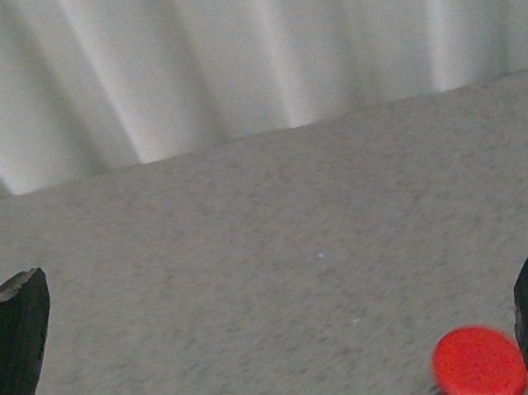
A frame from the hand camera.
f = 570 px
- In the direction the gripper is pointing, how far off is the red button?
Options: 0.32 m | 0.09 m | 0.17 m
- 0.09 m
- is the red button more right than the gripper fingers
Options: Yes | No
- Yes
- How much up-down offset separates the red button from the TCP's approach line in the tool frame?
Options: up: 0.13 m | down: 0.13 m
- down: 0.13 m
